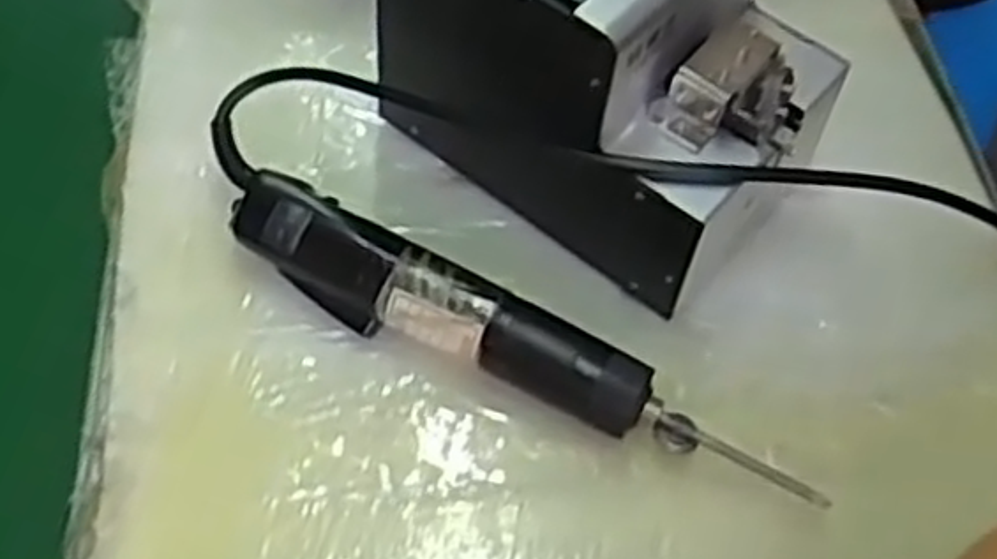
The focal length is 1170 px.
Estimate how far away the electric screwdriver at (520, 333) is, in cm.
49.6
